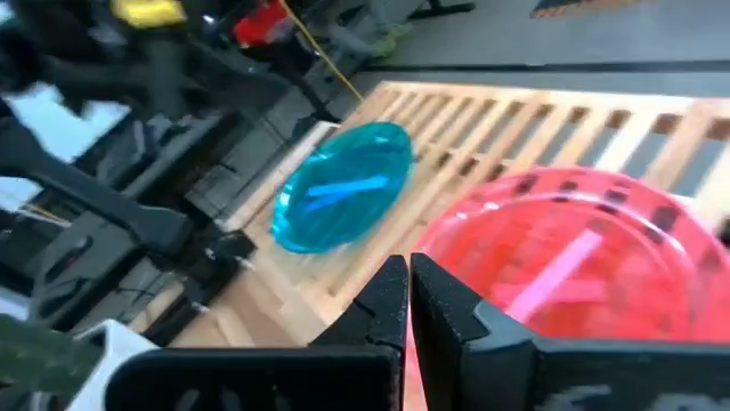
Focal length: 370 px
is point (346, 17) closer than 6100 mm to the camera yes
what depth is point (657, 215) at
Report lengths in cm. From the viewpoint of this photo, point (657, 215) is 17.9 cm away.
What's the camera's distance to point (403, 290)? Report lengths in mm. Point (403, 290) has a depth from the camera of 78 mm.
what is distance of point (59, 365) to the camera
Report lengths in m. The range from the camera to point (59, 365) is 0.457 m.
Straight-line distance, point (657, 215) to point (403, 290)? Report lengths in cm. The Euclidean distance from point (657, 215) to point (403, 290) measures 16.7 cm.
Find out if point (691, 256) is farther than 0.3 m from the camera no
